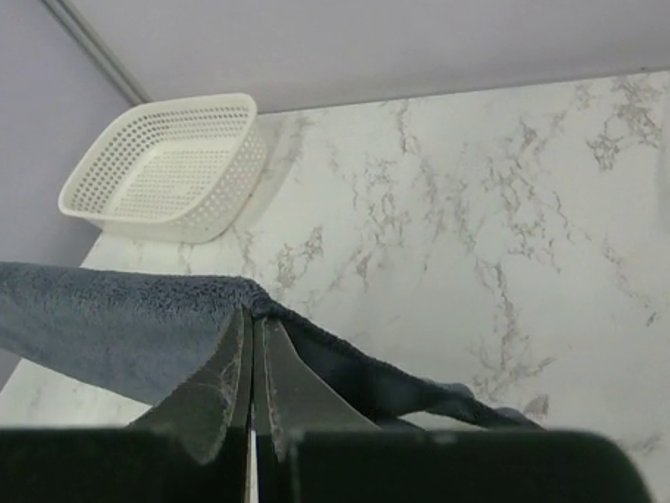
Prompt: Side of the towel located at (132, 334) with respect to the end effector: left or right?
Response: left

